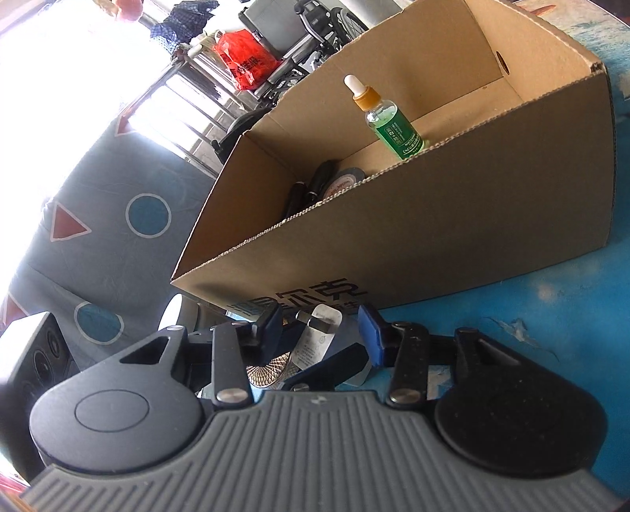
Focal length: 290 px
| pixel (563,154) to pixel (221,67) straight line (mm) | 2162 |
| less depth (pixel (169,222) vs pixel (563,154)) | pixel (563,154) |
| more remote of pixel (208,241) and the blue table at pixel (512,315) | pixel (208,241) |
